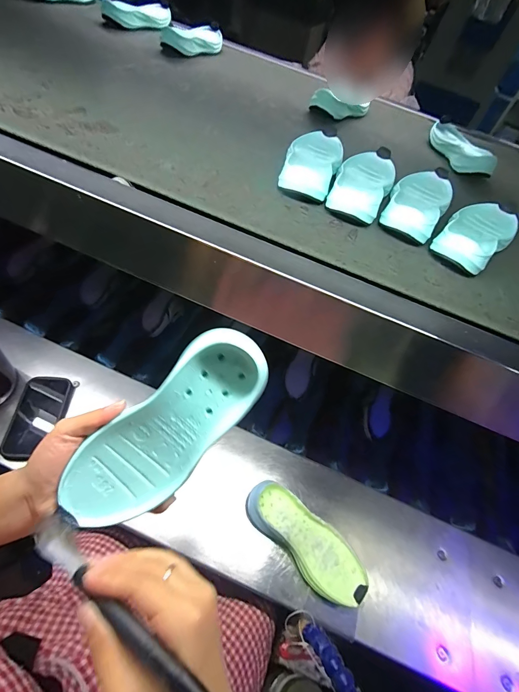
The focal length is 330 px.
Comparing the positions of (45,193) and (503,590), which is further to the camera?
(503,590)

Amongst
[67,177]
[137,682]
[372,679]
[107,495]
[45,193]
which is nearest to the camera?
[137,682]

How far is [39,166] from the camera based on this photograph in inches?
14.08

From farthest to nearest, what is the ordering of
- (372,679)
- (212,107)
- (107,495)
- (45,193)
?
1. (372,679)
2. (212,107)
3. (45,193)
4. (107,495)

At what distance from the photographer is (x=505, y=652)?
0.56m

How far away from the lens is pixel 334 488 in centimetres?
64.1

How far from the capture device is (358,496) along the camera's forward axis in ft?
2.09

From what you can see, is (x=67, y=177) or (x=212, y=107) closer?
(x=67, y=177)

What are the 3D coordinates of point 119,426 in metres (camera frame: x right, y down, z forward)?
(-0.116, 0.067, 0.272)

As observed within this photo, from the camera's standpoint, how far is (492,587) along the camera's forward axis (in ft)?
1.98

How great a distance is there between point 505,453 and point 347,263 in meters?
0.86

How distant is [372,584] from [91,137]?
0.81 m

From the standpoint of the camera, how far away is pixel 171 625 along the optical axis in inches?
7.28

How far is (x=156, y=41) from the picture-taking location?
0.73 m

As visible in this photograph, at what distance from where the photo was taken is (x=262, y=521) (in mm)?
547

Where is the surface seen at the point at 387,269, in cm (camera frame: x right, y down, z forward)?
(15.1, -9.0, 38.5)

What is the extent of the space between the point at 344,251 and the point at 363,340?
0.45 m

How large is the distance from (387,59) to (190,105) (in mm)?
807

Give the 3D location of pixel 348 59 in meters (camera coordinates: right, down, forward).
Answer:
(0.297, -0.955, 1.086)

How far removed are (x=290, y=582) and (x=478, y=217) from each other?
2.103ft

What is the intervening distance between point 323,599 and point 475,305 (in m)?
0.51

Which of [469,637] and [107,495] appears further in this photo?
[469,637]

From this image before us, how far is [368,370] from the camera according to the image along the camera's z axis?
2.649 ft
